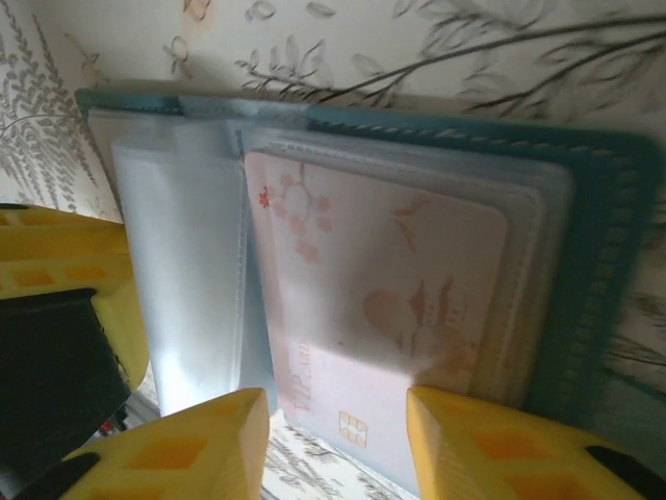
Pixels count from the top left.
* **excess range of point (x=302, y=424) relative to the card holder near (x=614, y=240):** 0.061 m
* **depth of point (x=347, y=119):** 0.076 m
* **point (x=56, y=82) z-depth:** 0.147 m
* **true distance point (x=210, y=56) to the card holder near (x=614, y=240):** 0.089 m
